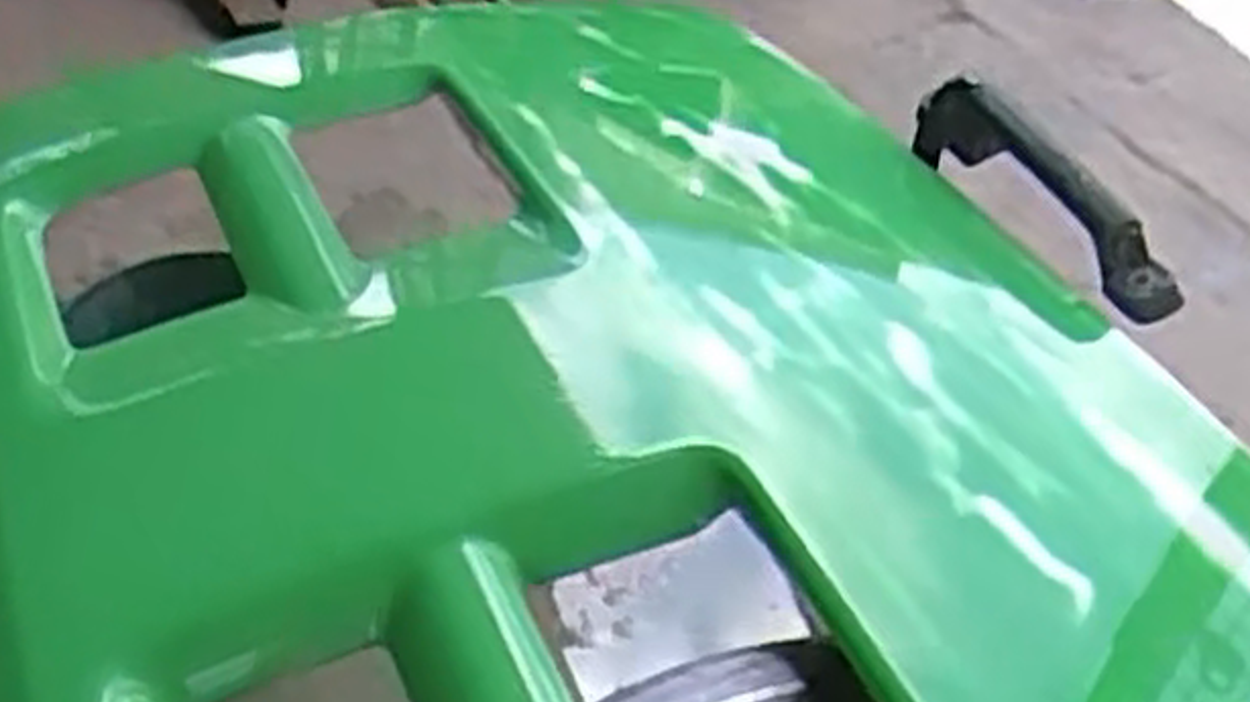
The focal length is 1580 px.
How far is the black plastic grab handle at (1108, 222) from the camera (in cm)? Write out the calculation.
Endpoints: (922, 97), (1184, 299)
Actual size ≈ 22.1 cm
Size in the image = √((1184 − 922)² + (299 − 97)²) = 331 px
Depth = focal length × actual size / size in the image = 1580 × 22.1 / 331 = 105.5 cm
